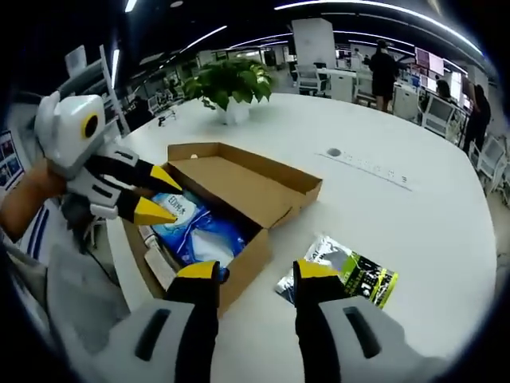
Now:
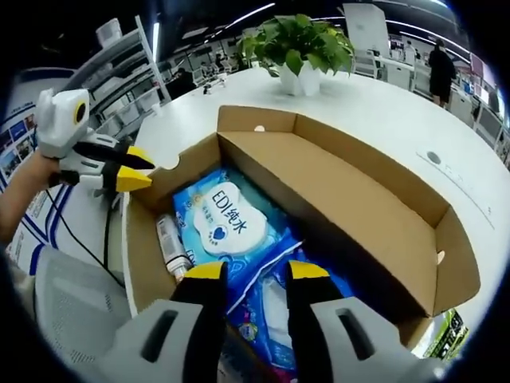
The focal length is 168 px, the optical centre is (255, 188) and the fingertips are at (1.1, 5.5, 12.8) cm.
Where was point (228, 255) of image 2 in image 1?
[177, 227]
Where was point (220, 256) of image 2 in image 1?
[173, 229]
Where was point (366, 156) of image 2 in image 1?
[263, 164]
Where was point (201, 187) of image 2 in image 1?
[161, 195]
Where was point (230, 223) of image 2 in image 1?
[177, 211]
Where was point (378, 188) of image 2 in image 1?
[266, 182]
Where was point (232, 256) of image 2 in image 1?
[179, 227]
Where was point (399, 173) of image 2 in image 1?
[284, 170]
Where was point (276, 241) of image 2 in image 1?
[198, 212]
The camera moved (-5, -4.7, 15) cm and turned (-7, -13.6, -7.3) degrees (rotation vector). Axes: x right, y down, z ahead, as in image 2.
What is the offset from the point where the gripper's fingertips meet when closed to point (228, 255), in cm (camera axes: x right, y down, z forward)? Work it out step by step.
Same point in image 1: (177, 227)
Lens distortion: small
Without the rotation = (177, 227) rotated by (7, 13.6, 7.3) degrees = (220, 197)
Shift in y = 197 - 255 = -58 px
Pixels from centre = 197 - 188 = 9 px
Depth = (focal length · move down - pixels from centre · move ahead) / shift = (168 · (-4.7) - 9 · 15) / (-58) = (-789.6 - 135) / (-58) = -924.6 / (-58) = 15.9 cm
Right of the camera ≈ -2.7 cm
Down from the camera ≈ 6.8 cm
From the fingertips = (right, down, depth) - fingertips = (-2.7, 6.8, 15.9) - (1.1, 5.5, 12.8) = (-3.8, 1.3, 3.1) cm
Would the fingertips close on that exact spot? no
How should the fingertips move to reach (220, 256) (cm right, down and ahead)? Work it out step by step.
Same point in image 1: (173, 229)
Lens distortion: large, but it has little effect on this depth
Without the rotation = (173, 229) rotated by (7, 13.6, 7.3) degrees = (216, 198)
Shift in y = 198 - 256 = -58 px
Pixels from centre = 198 - 188 = 10 px
Depth = (focal length · move down - pixels from centre · move ahead) / shift = (168 · (-4.7) - 10 · 15) / (-58) = (-789.6 - 150) / (-58) = -939.6 / (-58) = 16.2 cm
Right of the camera ≈ -3.6 cm
Down from the camera ≈ 7.1 cm
From the fingertips = (right, down, depth) - fingertips = (-3.6, 7.1, 16.2) - (1.1, 5.5, 12.8) = (-4.7, 1.6, 3.4) cm
Would the fingertips close on that exact spot? no
